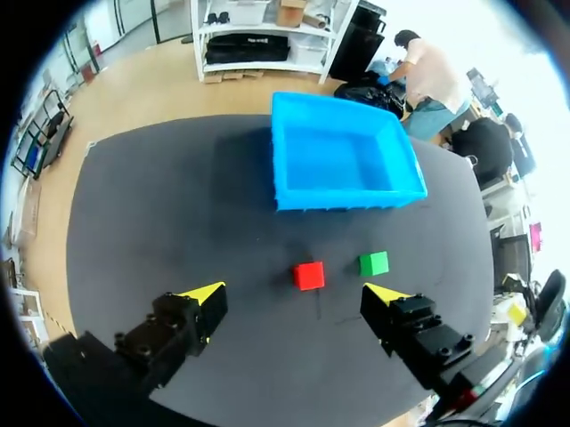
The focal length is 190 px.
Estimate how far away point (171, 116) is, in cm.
102.6
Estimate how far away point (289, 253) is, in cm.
24.4
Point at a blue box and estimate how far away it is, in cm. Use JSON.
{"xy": [340, 164], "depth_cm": 29.2}
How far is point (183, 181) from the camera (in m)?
0.24
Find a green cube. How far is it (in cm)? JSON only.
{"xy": [373, 263], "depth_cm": 22.9}
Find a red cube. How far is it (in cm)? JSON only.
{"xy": [309, 275], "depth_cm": 21.2}
